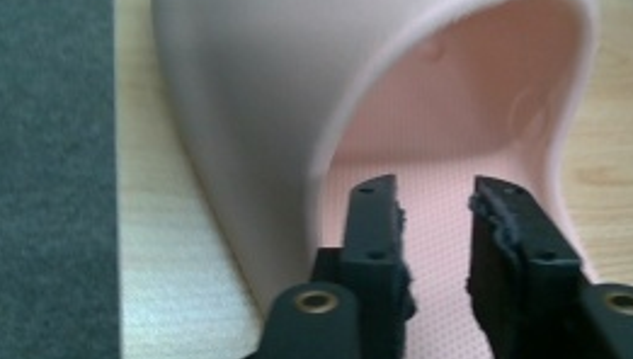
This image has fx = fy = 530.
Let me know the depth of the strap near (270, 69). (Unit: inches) 5.0 inches
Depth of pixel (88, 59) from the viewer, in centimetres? 93.3 centimetres
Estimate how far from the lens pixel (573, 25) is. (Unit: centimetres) 12.8 centimetres
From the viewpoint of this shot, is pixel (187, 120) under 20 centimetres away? yes
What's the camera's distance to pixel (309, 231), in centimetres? 10.6 centimetres
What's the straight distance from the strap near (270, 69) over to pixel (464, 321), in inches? 3.8 inches
